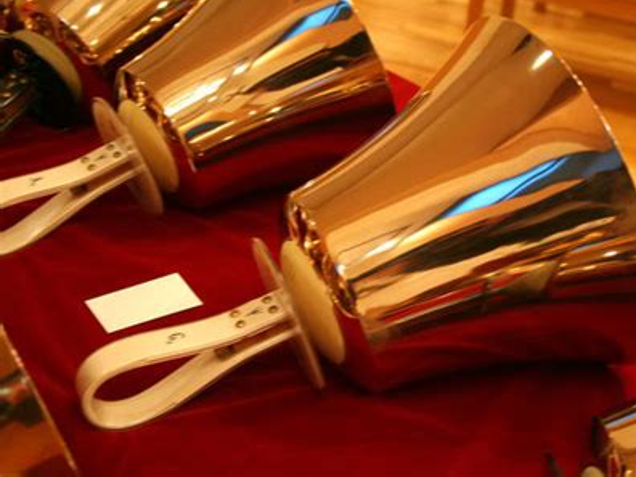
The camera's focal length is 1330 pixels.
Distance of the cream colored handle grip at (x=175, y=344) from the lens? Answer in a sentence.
From where the picture was taken, the cream colored handle grip at (x=175, y=344) is about 948 mm away.
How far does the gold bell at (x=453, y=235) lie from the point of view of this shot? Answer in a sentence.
In this image, the depth of the gold bell at (x=453, y=235) is roughly 921 mm.
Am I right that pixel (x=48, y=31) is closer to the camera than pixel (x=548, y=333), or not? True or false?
false
